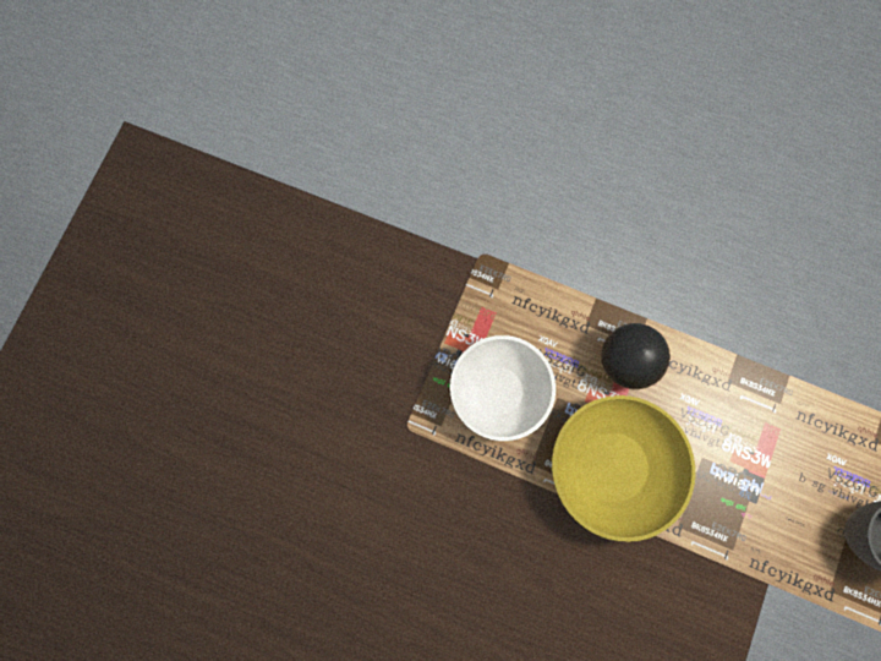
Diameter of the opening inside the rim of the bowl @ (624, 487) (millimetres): 131
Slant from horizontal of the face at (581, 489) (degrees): 31
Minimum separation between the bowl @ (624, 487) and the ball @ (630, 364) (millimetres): 8
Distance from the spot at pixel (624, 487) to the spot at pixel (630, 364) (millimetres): 131
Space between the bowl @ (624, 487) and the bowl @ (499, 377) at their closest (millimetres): 18
